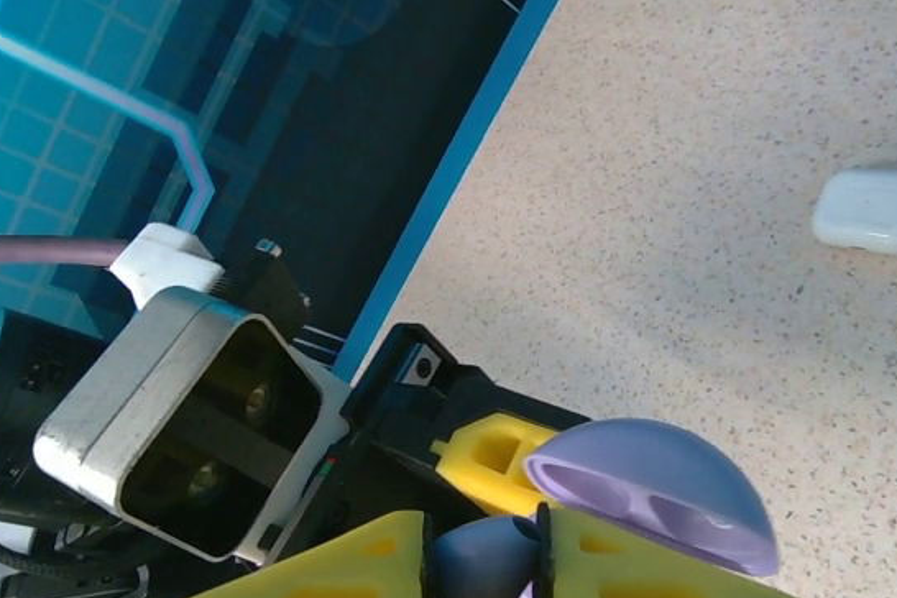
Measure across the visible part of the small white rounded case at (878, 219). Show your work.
Actual size ≈ 4.6 cm
Edge pixels: (878, 168), (878, 252)
Apparent size = 252 - 168 = 84 px
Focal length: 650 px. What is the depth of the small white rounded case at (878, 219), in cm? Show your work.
Distance = focal length × actual size / apparent size = 650 × 4.6 / 84 = 35.6 cm
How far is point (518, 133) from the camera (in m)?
0.633
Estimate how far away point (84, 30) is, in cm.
54.5
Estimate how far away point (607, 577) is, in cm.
6.9
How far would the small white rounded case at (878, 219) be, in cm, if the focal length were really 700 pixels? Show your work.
Distance = focal length × actual size / apparent size = 700 × 4.6 / 84 = 38.3 cm
